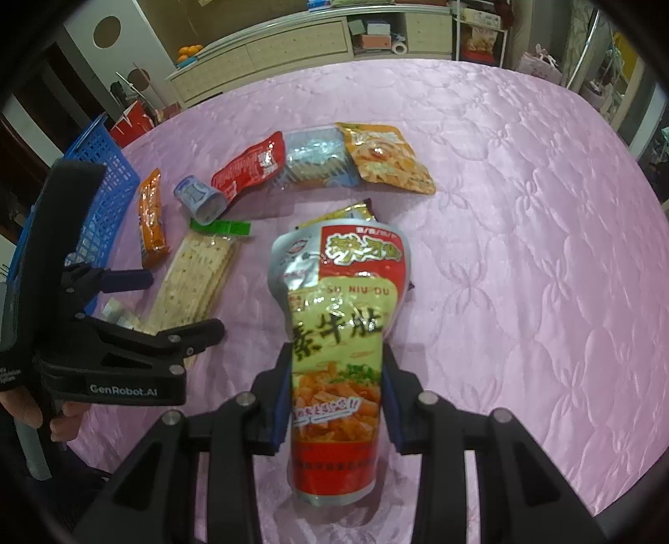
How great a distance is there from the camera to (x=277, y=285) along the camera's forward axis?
0.121 m

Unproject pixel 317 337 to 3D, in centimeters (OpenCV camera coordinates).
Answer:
(-0.7, 2.1, 9.8)

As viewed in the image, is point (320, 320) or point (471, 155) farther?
point (471, 155)

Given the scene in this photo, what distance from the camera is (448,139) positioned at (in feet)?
0.593

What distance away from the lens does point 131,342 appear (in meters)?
0.091

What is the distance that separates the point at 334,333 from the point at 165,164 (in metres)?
0.326

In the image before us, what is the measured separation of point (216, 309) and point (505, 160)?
255 mm

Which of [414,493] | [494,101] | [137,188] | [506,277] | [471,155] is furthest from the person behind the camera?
[137,188]

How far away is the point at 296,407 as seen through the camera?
0.091 meters

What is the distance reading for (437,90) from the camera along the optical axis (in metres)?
0.214

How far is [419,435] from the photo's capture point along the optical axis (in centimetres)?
6.5

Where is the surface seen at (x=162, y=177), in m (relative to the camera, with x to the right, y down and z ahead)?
(-0.214, -0.131, 0.243)

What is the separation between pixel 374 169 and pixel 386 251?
0.195ft

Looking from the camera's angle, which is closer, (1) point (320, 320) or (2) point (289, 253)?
(1) point (320, 320)

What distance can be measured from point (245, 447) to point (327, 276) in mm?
77

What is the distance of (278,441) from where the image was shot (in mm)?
68

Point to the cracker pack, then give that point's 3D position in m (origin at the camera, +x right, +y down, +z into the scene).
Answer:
(197, 276), at (-0.097, -0.005, 0.160)

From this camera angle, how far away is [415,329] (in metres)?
0.133
